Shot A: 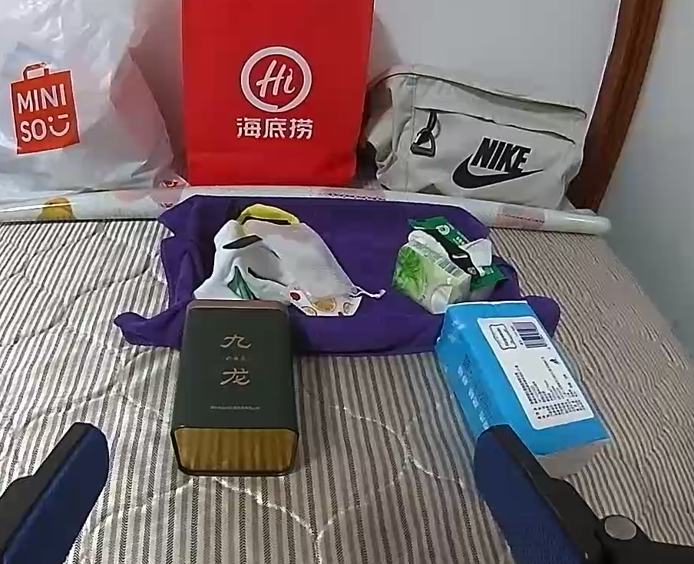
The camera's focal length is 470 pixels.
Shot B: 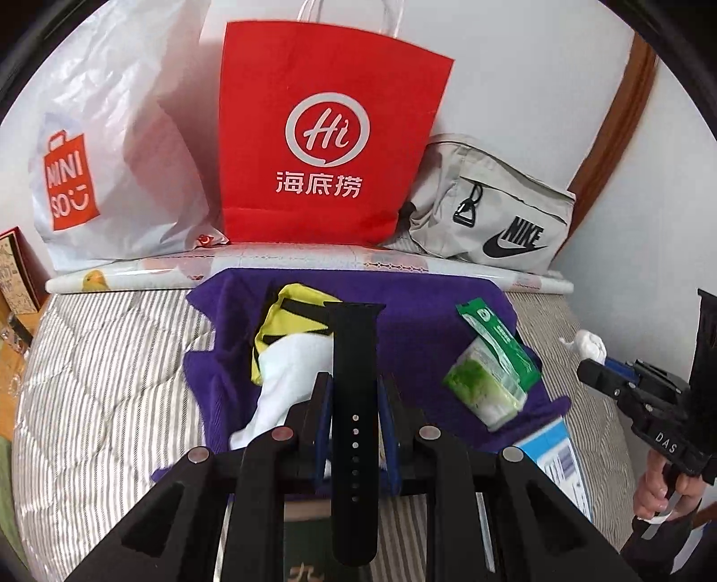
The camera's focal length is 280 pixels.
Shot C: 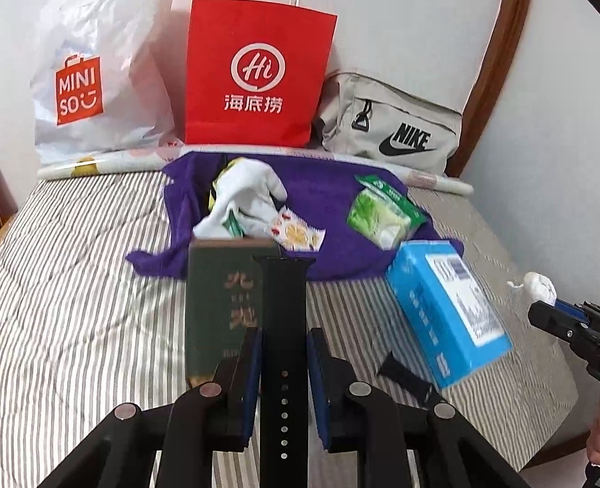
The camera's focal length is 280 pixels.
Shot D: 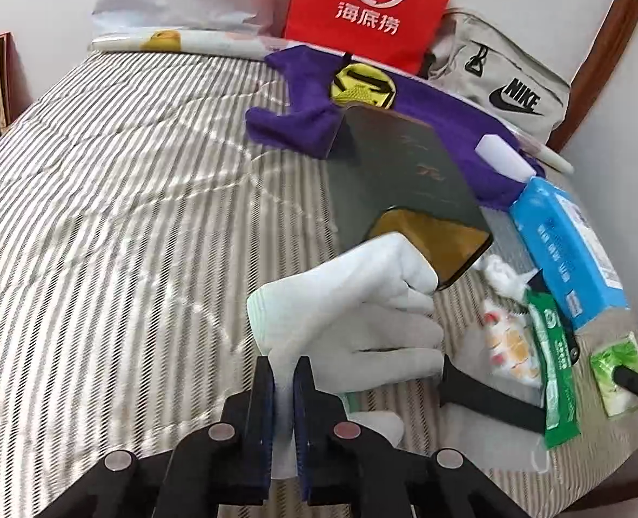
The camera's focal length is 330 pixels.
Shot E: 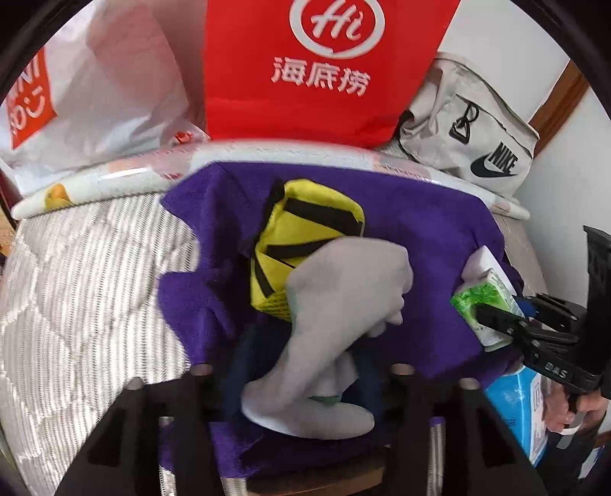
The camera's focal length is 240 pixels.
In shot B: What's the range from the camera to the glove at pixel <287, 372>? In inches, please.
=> 6.6 inches.
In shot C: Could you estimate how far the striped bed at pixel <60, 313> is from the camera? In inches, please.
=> 7.6 inches.
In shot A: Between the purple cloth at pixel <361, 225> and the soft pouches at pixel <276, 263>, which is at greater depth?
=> The purple cloth.
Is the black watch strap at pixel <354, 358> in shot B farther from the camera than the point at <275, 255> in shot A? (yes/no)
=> No.
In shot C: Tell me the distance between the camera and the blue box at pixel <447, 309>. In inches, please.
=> 9.4 inches.
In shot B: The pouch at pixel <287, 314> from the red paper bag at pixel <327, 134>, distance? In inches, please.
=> 7.3 inches.
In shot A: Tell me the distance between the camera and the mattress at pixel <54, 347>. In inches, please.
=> 14.3 inches.
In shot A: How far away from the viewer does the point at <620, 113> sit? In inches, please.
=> 28.6 inches.
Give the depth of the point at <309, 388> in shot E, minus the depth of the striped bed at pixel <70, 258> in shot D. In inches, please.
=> -2.4 inches.
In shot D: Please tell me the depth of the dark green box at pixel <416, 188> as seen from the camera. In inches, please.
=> 6.7 inches.
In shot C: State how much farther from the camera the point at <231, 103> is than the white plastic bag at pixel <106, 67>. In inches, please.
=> 6.2 inches.
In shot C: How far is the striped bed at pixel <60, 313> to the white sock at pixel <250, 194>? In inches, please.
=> 9.4 inches.
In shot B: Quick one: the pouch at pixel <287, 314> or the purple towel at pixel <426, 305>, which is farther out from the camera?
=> The purple towel.
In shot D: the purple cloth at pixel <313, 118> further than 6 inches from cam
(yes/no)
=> Yes.
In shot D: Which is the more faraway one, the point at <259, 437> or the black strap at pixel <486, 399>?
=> The black strap at pixel <486, 399>.
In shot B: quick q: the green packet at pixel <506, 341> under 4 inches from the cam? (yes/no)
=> No.
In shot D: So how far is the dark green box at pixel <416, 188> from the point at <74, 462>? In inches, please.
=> 8.4 inches.
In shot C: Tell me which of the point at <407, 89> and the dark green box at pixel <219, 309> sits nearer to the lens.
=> The dark green box at pixel <219, 309>.
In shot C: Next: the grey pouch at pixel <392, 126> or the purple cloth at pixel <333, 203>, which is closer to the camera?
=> The purple cloth.
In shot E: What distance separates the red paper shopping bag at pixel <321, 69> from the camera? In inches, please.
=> 6.5 inches.
